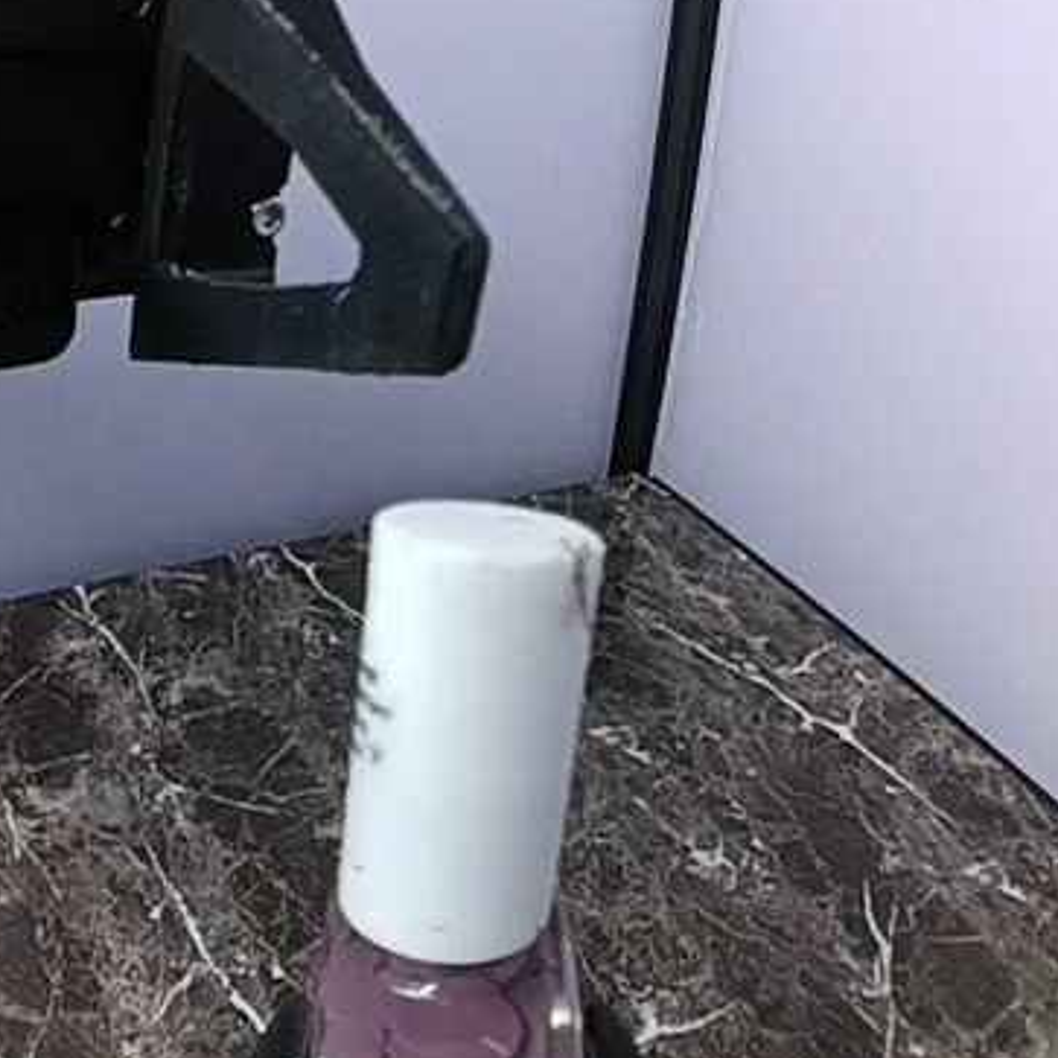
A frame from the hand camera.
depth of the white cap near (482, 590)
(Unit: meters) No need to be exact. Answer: 0.06m
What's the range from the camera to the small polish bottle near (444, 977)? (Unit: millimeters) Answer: 68mm
